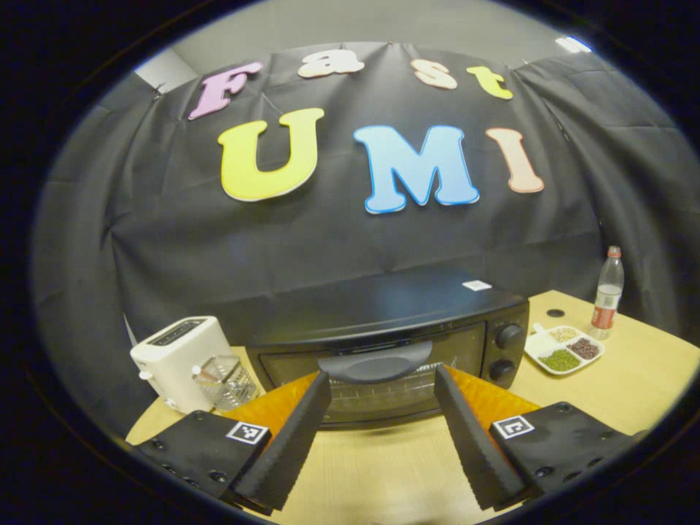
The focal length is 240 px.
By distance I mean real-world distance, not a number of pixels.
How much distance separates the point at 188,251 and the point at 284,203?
354mm

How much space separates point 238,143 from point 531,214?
103.3 centimetres

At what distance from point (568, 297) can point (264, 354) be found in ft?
2.777

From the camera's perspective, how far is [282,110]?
62.8 cm

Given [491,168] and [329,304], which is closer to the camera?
[329,304]

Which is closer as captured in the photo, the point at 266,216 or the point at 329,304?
the point at 329,304

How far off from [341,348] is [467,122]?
90.1cm

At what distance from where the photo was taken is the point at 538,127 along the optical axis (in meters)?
0.605

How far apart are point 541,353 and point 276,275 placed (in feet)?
2.239

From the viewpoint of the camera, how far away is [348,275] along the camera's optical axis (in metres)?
0.640

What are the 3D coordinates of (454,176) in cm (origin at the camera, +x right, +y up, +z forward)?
(32.0, 31.1, 62.9)

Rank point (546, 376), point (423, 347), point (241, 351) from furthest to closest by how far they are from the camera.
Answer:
point (241, 351) > point (546, 376) > point (423, 347)

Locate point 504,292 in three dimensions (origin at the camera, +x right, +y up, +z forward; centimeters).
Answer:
(20.7, -4.5, 26.3)

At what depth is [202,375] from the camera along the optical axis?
0.322 m

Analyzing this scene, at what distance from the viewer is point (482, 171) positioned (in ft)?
2.055

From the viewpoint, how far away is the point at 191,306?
0.613m

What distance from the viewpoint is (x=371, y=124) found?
62.8cm

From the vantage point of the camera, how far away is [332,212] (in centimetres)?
62.7

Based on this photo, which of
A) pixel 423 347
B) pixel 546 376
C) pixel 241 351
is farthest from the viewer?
pixel 241 351

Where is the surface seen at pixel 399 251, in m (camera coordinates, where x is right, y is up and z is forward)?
(0.139, 0.036, 0.637)

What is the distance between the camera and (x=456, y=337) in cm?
23.2

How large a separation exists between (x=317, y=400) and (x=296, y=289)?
53.8cm

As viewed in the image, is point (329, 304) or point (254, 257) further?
point (254, 257)
